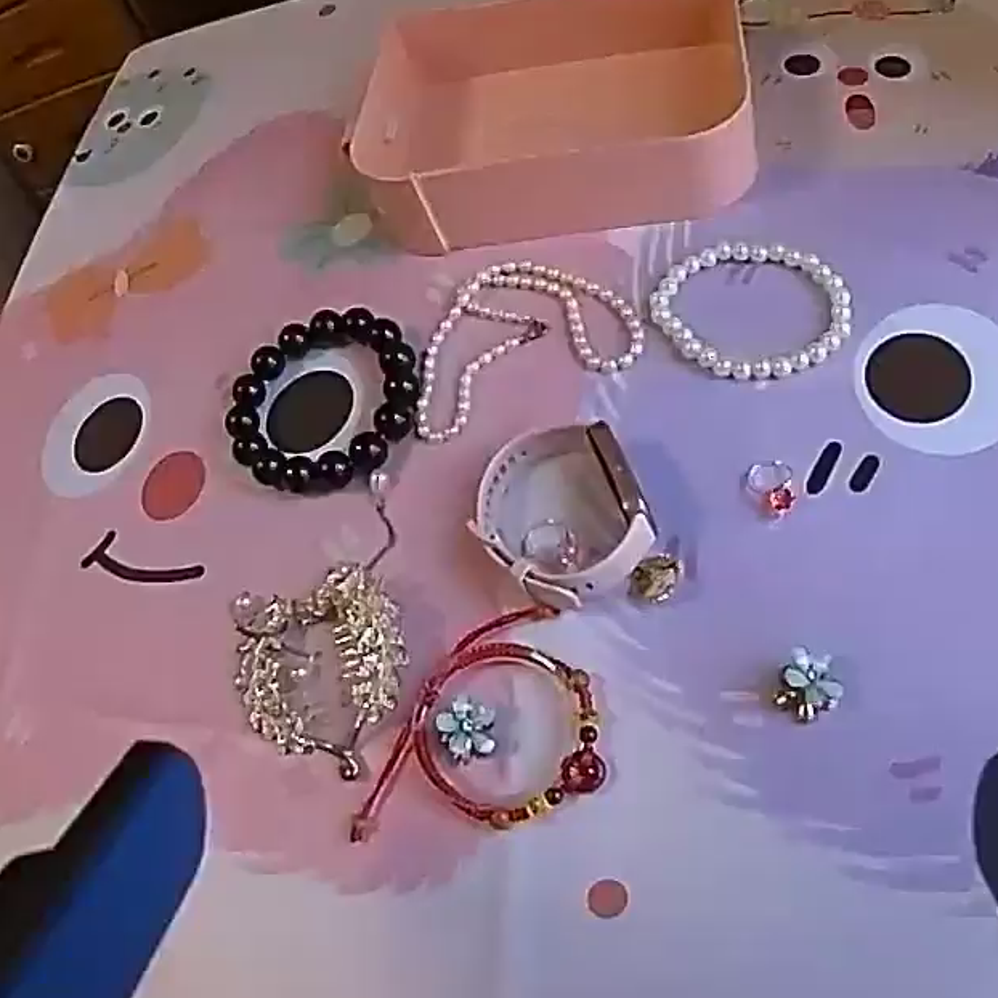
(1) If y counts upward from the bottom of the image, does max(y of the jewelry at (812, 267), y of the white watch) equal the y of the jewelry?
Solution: yes
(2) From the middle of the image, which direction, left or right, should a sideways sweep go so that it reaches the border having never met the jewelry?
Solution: left
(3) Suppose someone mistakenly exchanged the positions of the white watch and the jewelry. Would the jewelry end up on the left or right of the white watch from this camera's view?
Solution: left
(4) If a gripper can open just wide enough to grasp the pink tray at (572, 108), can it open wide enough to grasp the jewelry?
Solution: yes
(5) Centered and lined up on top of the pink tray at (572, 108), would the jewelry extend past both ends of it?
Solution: no
